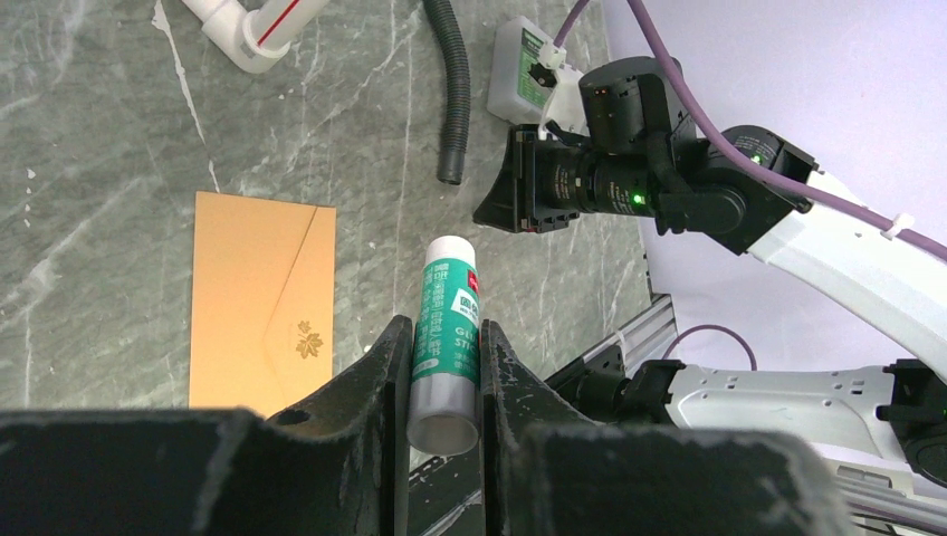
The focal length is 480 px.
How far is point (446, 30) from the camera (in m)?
0.487
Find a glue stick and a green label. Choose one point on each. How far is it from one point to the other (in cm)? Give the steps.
Glue stick: at (445, 367), depth ≈ 12.0 cm
Green label: at (445, 334), depth ≈ 12.9 cm
Gap across the image ≈ 0.7 cm
Depth gap = 12.9 − 12.0 = 0.9 cm
Total distance = √(gap across the image² + depth gap²) = √(0.7² + 0.9²) = 1.1 cm
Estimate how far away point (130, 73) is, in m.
0.325
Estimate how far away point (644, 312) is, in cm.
78.9
